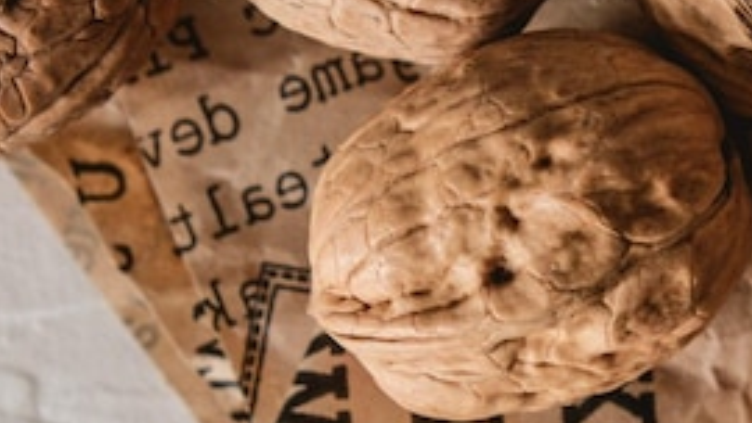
**How far does the dark brown walnut @ (527, 224) lie from the point of view of this shot?
A: 0.136 meters B: 0.087 meters C: 0.056 meters D: 0.213 meters**
D

**Give me the width of the dark brown walnut @ (527, 224), please.
A: 0.062 meters B: 0.031 meters C: 0.124 meters**
B

